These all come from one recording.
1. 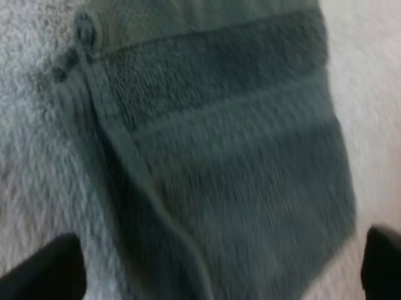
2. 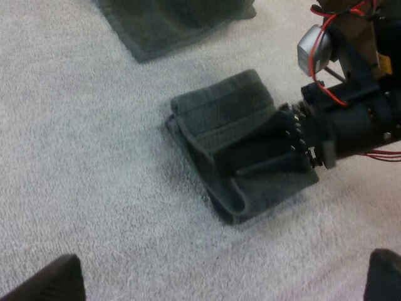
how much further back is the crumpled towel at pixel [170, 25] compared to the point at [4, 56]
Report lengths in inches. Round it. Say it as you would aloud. four inches
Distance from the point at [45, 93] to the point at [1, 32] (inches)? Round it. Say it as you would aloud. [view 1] one inch
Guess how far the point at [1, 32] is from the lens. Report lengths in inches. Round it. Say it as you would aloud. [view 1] five inches
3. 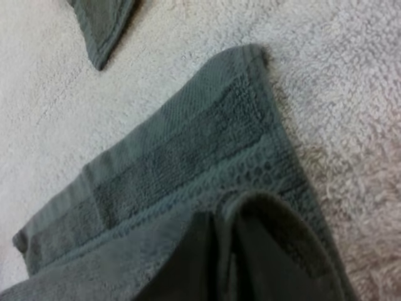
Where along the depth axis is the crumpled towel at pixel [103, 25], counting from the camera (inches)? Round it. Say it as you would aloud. ten inches
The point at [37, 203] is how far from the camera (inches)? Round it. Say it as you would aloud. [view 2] twelve inches
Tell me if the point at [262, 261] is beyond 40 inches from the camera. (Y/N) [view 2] N
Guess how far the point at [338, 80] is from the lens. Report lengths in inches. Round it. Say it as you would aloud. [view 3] six inches
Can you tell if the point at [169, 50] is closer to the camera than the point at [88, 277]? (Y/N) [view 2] N
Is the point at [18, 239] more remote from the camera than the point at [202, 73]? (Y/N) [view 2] N
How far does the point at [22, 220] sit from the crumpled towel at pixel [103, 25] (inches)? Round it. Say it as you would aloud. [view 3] eight inches
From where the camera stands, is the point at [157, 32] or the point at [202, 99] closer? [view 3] the point at [202, 99]
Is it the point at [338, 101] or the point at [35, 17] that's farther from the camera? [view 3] the point at [35, 17]
